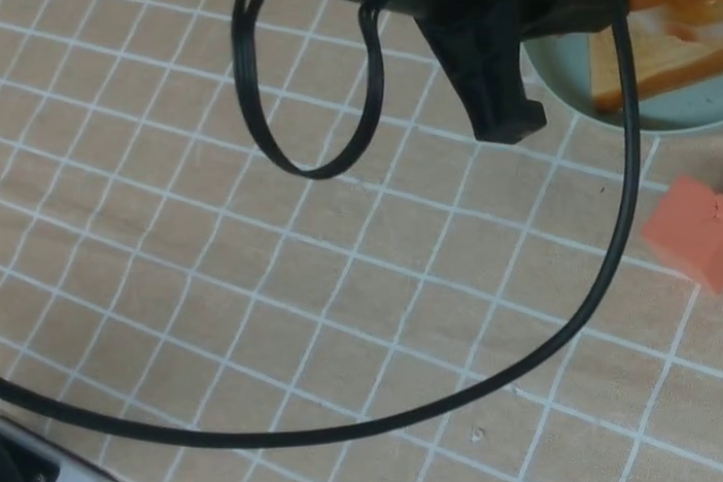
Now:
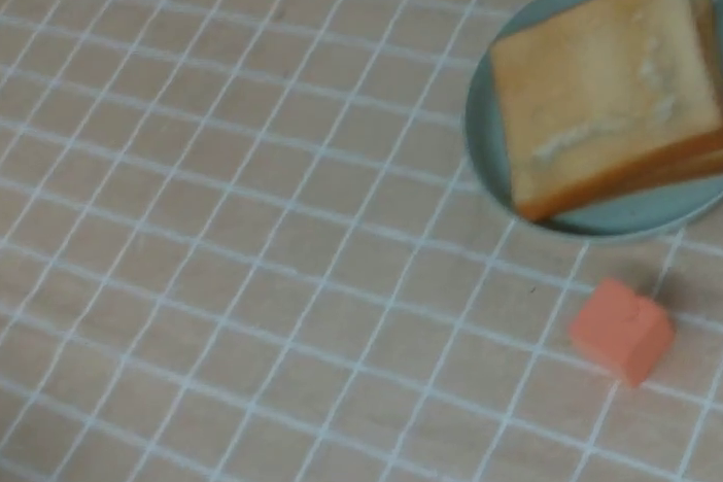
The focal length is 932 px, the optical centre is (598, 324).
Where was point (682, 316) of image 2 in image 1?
out of view
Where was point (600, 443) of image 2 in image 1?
[682, 353]
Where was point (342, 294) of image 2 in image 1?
[405, 200]
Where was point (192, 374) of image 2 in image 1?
[259, 288]
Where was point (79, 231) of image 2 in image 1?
[138, 144]
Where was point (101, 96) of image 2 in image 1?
[147, 3]
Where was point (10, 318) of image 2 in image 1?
[79, 236]
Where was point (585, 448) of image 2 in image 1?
[666, 359]
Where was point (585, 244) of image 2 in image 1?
[657, 138]
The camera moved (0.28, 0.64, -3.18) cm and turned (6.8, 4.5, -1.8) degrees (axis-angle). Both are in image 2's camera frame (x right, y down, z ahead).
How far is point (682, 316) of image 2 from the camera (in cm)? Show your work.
In image 1: out of view, so can't triangulate
Estimated depth: about 48.3 cm
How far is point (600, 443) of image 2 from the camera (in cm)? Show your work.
In image 1: (682, 353)
Lens distortion: small
Corrected for the turn = (682, 353) rotated by (-6.8, -4.5, 1.8) degrees = (606, 466)
Parallax in y = 466 - 443 = 23 px
Pixels from centre = 466 - 324 = 142 px
Depth = (focal length * move down - pixels from centre * move ahead) / parallax = (932 * 0.64 - 142 * (-3.18)) / 23 = (596.48 - (-451.56)) / 23 = 1048.04 / 23 = 45.6 cm
